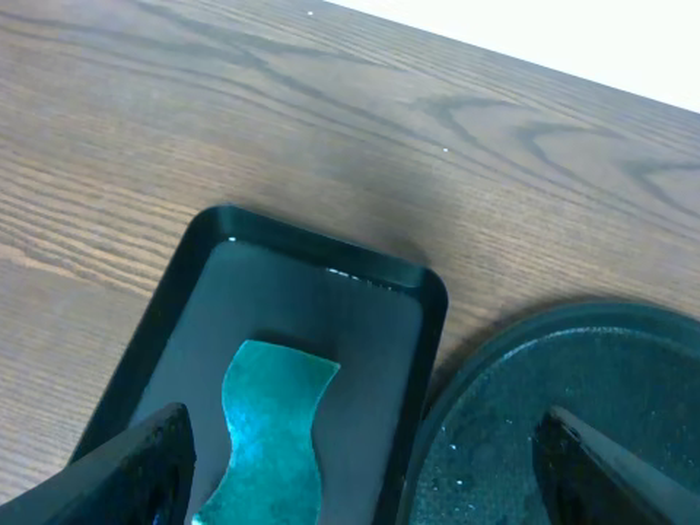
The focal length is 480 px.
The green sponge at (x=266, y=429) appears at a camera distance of 29.5 cm.
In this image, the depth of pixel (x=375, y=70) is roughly 45.8 cm.
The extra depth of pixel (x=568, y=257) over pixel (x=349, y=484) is 8.4 cm.
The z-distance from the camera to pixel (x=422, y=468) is 31.3 cm.
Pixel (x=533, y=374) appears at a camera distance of 34.6 cm.
